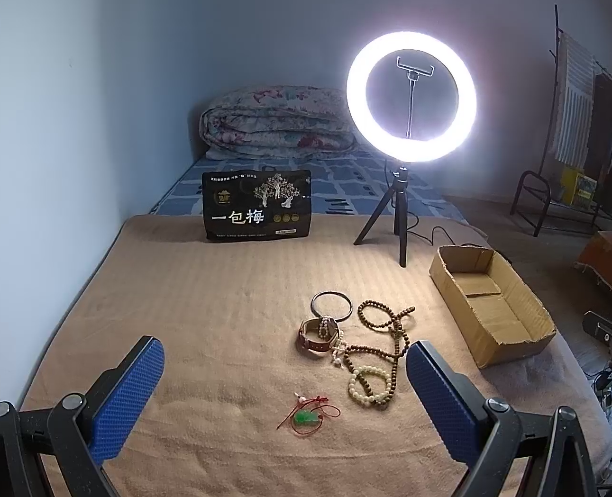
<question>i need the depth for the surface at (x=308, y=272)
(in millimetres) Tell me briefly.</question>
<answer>Close to 559mm.</answer>
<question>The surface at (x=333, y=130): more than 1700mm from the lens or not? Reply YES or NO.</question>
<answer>NO</answer>
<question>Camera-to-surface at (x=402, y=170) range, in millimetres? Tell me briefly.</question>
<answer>I'd estimate 562mm.</answer>
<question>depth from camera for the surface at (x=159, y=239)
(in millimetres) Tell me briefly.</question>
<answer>It's 612mm away.</answer>
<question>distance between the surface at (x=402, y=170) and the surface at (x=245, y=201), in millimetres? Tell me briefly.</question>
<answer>The distance is about 336mm.</answer>
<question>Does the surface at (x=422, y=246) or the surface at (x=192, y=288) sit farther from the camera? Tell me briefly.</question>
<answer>Looks like the surface at (x=422, y=246).</answer>
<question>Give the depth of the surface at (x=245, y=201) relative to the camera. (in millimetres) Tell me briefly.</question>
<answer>Its depth is about 605mm.</answer>
